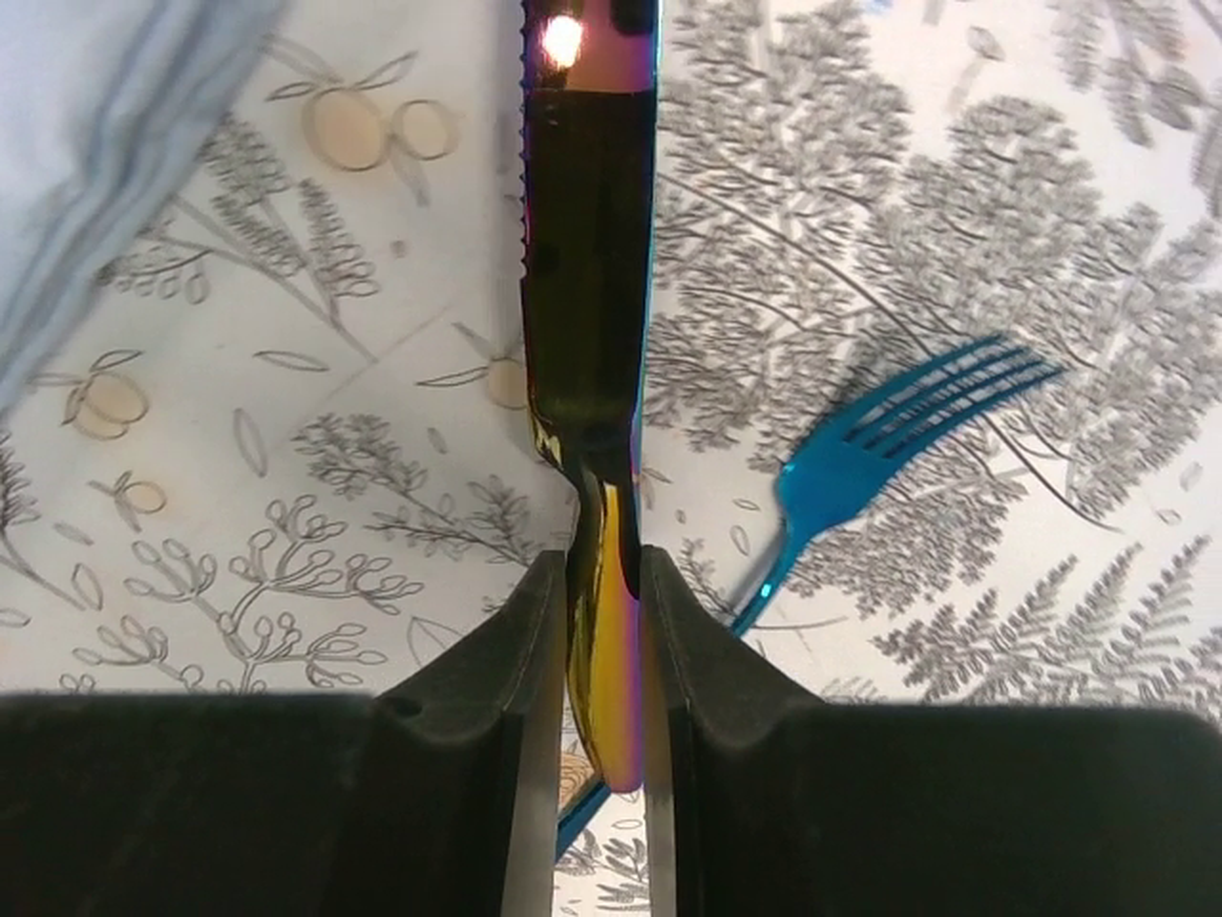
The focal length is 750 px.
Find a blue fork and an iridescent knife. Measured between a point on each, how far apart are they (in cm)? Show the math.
Blue fork: at (881, 430), depth ≈ 15.0 cm
Iridescent knife: at (592, 48), depth ≈ 10.0 cm
Difference in the image plane ≈ 7.5 cm
Depth difference = 15.0 - 10.0 = 5.0 cm
Distance = √(difference in the image plane² + depth difference²) = √(7.5² + 5.0²) = 9.0 cm
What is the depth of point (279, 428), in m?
0.131
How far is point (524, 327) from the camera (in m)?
0.121
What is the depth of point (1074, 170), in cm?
12.8
